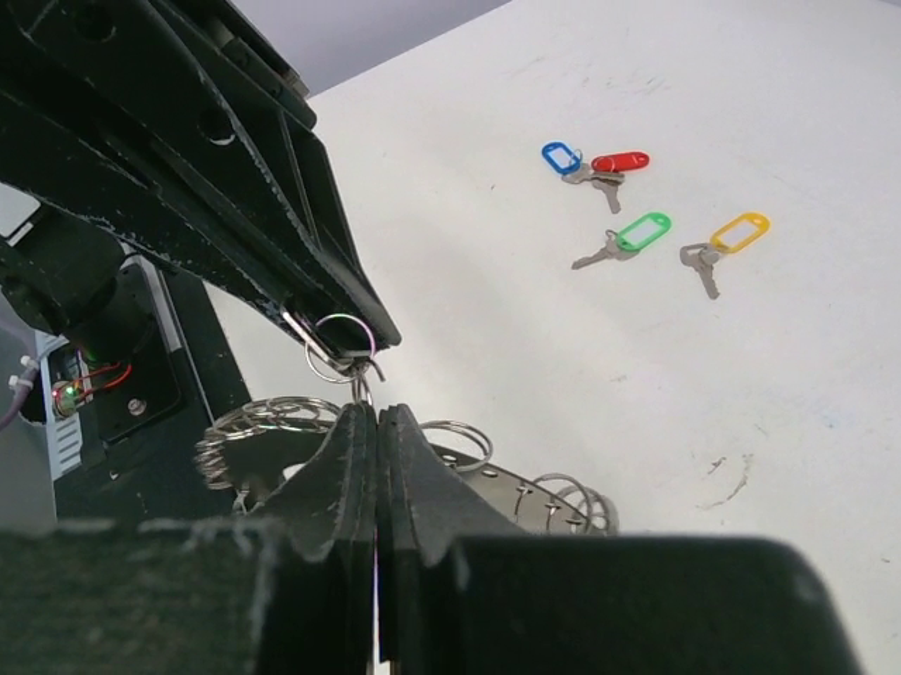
(1) Lateral offset, tool tip to the yellow-tagged key @ column 745, row 228, in metres? Use a full sentence.
Solution: Measured sideways from the fingers, the position of the yellow-tagged key @ column 745, row 228 is 0.277 meters to the right.
(2) Quick check: fingertips to the yellow-tagged key @ column 745, row 228, along the approach axis, how far, in metres? Use a full sentence.
Solution: Counting only the direction the gripper points, the yellow-tagged key @ column 745, row 228 is ahead of the jaw tips by 0.279 meters.
